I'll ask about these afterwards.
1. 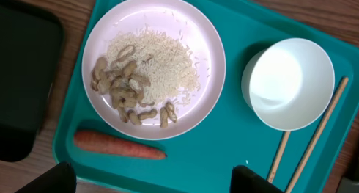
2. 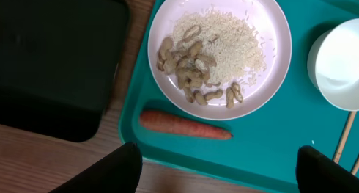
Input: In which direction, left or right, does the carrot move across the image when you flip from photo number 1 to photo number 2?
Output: right
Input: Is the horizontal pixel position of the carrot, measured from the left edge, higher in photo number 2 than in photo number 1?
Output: yes
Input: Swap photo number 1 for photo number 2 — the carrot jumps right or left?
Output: right
